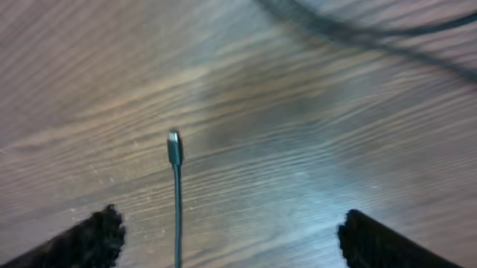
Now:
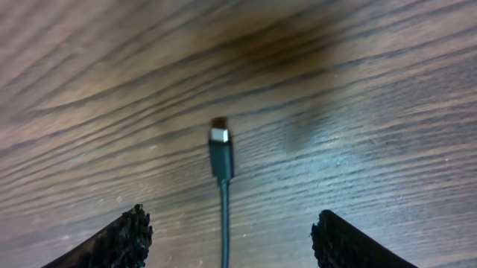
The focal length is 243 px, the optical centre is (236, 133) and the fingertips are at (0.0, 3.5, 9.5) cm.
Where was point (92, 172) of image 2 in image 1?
[96, 159]
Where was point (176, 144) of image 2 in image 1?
[149, 142]
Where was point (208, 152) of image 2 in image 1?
[167, 147]
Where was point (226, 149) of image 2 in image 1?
[176, 145]
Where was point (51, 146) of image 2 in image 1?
[74, 141]
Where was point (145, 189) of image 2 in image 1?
[129, 172]
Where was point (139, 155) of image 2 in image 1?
[127, 148]
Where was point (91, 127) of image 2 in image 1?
[100, 130]
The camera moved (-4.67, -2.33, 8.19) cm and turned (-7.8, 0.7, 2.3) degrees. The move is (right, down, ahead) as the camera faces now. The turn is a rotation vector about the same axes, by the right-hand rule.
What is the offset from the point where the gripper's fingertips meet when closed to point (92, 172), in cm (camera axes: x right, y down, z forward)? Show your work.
Match in image 1: (96, 159)
Lens distortion: small
Without the rotation = (96, 159) rotated by (7.8, -0.7, -2.3) degrees = (93, 132)
Parallax in y = 132 − 172 = -40 px
Pixels from centre = 132 − 133 = -1 px
Depth = (focal length × move down − pixels from centre × move ahead) ÷ parallax = (243 × (-2.33) − (-1) × 8.19) ÷ (-40) = (-566.19 − (-8.19)) ÷ (-40) = -558 ÷ (-40) = 13.9 cm
Right of the camera = (x − centre x) × depth ÷ focal length = (92 − 236) × 13.9 ÷ 243 = -8.2 cm
Down from the camera = (y − centre y) × depth ÷ focal length = (172 − 133) × 13.9 ÷ 243 = 2.2 cm
From the fingertips = (right, down, depth) − fingertips = (-8.2, 2.2, 13.9) − (0.0, 3.5, 9.5) = (-8.2, -1.3, 4.4) cm
Would the fingertips close on that exact spot? no
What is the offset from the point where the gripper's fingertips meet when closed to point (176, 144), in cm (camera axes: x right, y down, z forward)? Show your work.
Match in image 1: (149, 142)
Lens distortion: small
Without the rotation = (149, 142) rotated by (7.8, -0.7, -2.3) degrees = (145, 112)
Parallax in y = 112 − 144 = -32 px
Pixels from centre = 112 − 133 = -21 px
Depth = (focal length × move down − pixels from centre × move ahead) ÷ parallax = (243 × (-2.33) − (-21) × 8.19) ÷ (-32) = (-566.19 − (-171.99)) ÷ (-32) = -394.2 ÷ (-32) = 12.3 cm
Right of the camera = (x − centre x) × depth ÷ focal length = (176 − 236) × 12.3 ÷ 243 = -3.0 cm
Down from the camera = (y − centre y) × depth ÷ focal length = (144 − 133) × 12.3 ÷ 243 = 0.6 cm
From the fingertips = (right, down, depth) − fingertips = (-3.0, 0.6, 12.3) − (0.0, 3.5, 9.5) = (-3.0, -2.9, 2.8) cm
Would the fingertips close on that exact spot? no
